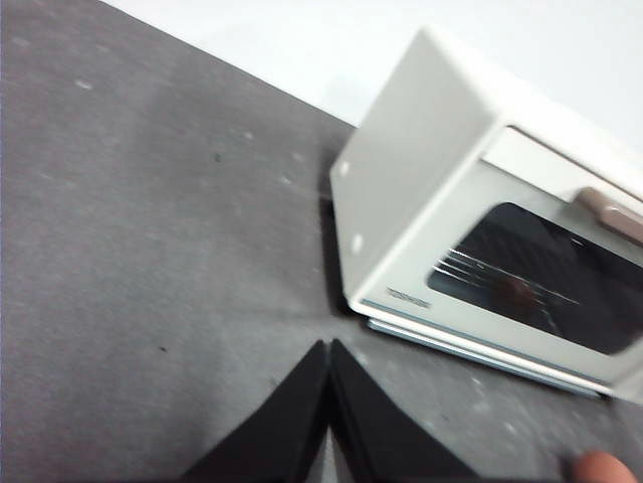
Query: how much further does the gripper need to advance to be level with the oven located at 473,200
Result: About 18.1 centimetres
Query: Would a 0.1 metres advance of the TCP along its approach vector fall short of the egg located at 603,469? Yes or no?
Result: Yes
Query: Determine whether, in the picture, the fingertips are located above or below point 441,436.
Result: Above
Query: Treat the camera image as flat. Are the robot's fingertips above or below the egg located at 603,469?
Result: Above
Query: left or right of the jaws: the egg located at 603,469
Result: Right
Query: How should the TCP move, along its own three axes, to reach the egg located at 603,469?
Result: Right: 21.5 centimetres, down: 22.3 centimetres, forward: 16.9 centimetres
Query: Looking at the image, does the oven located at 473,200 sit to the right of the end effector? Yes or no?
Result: Yes
